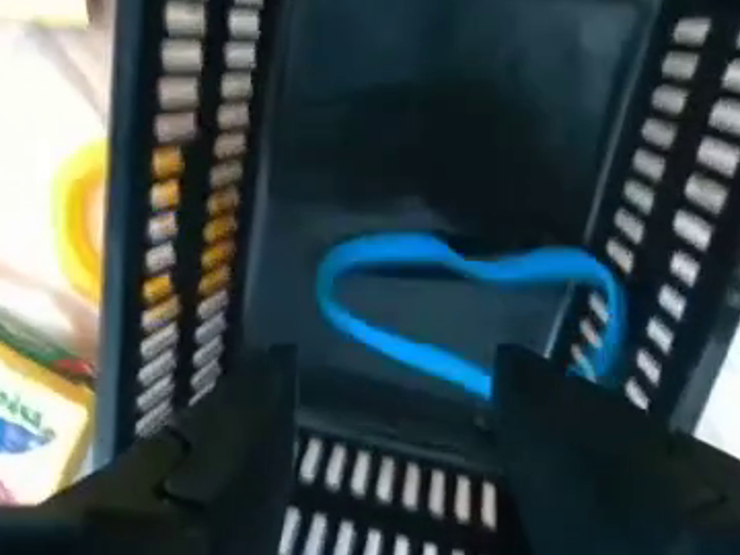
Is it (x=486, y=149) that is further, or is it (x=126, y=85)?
(x=486, y=149)

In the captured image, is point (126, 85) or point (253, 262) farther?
point (253, 262)

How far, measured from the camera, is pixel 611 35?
0.148 meters

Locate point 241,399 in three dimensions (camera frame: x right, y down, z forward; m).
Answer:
(-0.016, 0.015, 0.081)

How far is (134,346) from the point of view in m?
0.137

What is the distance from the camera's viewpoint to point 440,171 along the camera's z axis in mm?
163

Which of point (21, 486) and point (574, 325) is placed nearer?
point (574, 325)

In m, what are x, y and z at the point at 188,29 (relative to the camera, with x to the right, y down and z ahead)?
(-0.035, -0.047, 0.123)

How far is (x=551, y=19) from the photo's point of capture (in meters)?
0.149

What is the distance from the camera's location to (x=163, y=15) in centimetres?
11.5

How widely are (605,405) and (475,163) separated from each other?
90 mm

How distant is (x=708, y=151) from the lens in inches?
4.87

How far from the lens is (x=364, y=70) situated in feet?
0.515

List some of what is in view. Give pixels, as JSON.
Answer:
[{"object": "blue rubber band", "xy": [467, 311]}]

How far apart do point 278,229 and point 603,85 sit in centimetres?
8.5

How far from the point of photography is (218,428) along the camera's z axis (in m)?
0.073

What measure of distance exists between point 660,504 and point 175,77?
0.106m

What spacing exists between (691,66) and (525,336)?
74 mm
